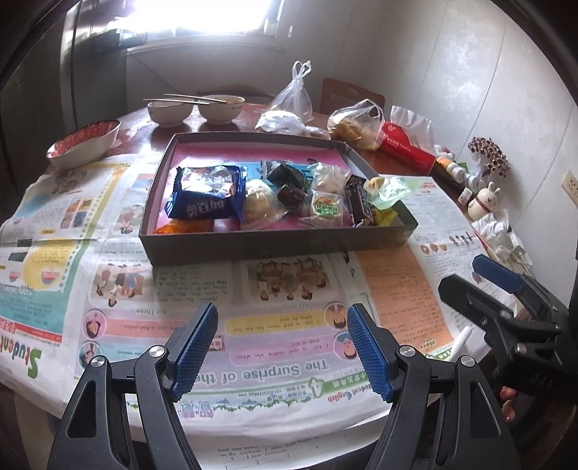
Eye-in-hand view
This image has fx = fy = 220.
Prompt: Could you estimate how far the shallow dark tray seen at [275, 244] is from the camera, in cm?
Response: 20 centimetres

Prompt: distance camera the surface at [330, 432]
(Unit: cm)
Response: 12 centimetres

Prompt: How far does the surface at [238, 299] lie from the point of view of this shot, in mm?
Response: 180 millimetres

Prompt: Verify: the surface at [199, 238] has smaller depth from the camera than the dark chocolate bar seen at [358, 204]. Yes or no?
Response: Yes

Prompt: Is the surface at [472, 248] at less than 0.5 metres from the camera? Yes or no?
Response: Yes

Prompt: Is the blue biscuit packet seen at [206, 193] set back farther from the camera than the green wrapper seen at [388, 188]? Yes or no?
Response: No

